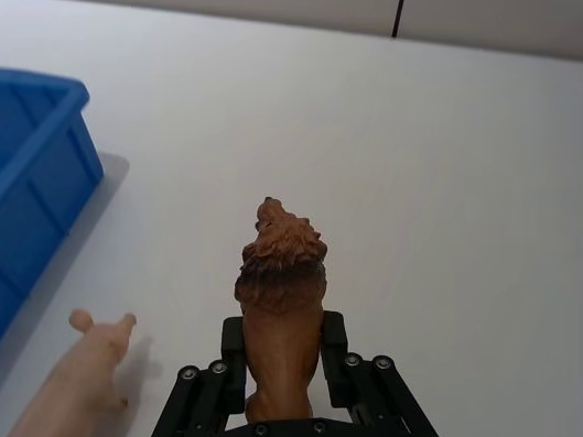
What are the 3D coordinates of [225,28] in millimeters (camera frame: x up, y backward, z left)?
(198, -445, 68)

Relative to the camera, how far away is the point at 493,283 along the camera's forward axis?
26.4 centimetres

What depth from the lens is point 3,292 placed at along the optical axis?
0.743 ft

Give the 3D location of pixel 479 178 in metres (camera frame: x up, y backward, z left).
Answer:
(0.029, -0.318, -0.135)

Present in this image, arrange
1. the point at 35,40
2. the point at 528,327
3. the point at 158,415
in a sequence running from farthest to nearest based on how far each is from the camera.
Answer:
1. the point at 35,40
2. the point at 528,327
3. the point at 158,415

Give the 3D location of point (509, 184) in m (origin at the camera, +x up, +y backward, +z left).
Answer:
(0.024, -0.314, -0.155)

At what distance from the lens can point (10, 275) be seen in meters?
0.229

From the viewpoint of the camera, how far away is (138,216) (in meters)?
0.291

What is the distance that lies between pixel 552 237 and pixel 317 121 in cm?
18.7

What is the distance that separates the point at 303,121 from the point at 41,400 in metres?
0.266

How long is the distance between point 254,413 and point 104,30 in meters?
0.438

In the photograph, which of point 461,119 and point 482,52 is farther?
point 482,52

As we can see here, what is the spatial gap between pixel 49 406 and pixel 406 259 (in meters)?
0.205

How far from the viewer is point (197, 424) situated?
0.123 meters

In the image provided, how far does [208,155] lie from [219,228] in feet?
0.236

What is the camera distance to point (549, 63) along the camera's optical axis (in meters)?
0.407

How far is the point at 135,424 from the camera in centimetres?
20.8

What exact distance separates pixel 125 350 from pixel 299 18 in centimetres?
38.6

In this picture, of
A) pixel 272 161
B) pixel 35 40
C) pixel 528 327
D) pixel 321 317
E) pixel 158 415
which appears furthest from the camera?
pixel 35 40

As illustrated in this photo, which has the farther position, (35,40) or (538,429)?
(35,40)

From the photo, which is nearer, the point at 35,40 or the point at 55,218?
the point at 55,218

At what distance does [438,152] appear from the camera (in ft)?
1.098

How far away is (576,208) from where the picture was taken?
0.985ft
